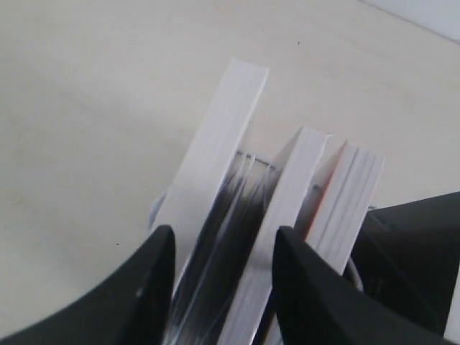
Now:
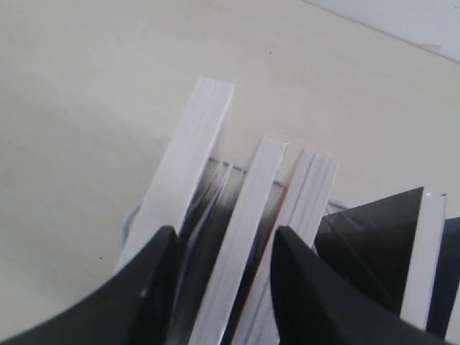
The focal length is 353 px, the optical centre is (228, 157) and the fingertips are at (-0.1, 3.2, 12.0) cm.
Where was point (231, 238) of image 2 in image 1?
[265, 234]
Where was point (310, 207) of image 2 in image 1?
[353, 205]
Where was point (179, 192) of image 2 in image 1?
[206, 185]
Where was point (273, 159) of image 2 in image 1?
[313, 151]
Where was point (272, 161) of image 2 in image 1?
[313, 154]
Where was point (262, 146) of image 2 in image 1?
[302, 137]
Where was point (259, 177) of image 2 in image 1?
[298, 171]
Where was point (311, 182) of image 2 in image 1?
[354, 178]
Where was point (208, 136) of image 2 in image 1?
[238, 124]
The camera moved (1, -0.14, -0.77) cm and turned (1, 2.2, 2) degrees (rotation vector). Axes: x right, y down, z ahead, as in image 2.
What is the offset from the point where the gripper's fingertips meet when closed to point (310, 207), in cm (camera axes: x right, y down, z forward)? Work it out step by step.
Same point in image 1: (353, 205)
Lens distortion: small
Corrected for the turn = (353, 205) rotated by (-1, -2.2, -2) degrees = (340, 207)
Shift in x = 340 - 310 = 30 px
Pixels from centre = 340 - 228 = 112 px
Depth = (focal length * move right - pixels from centre * move ahead) / shift = (353 * 1 - 112 * (-0.77)) / 30 = (353 - (-86.24)) / 30 = 439.24 / 30 = 14.6 cm
Right of the camera = (x - centre x) * depth / focal length = (310 - 228) * 14.6 / 353 = 3.4 cm
Down from the camera = (y - centre y) * depth / focal length = (207 - 157) * 14.6 / 353 = 2.1 cm
From the fingertips = (right, down, depth) - fingertips = (3.4, 2.1, 14.6) - (-0.1, 3.2, 12.0) = (3.5, -1.1, 2.6) cm
If I closed now, would that point be between the fingertips? no
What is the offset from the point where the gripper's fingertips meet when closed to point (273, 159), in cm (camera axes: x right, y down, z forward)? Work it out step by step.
Same point in image 1: (313, 151)
Lens distortion: small
Corrected for the turn = (313, 151) rotated by (-1, -2.2, -2) degrees = (299, 154)
Shift in x = 299 - 273 = 26 px
Pixels from centre = 299 - 228 = 71 px
Depth = (focal length * move right - pixels from centre * move ahead) / shift = (353 * 1 - 71 * (-0.77)) / 26 = (353 - (-54.67)) / 26 = 407.67 / 26 = 15.7 cm
Right of the camera = (x - centre x) * depth / focal length = (273 - 228) * 15.7 / 353 = 2.0 cm
Down from the camera = (y - centre y) * depth / focal length = (159 - 157) * 15.7 / 353 = 0.1 cm
From the fingertips = (right, down, depth) - fingertips = (2.0, 0.1, 15.7) - (-0.1, 3.2, 12.0) = (2.1, -3.1, 3.7) cm
If I closed now, would that point be between the fingertips? no
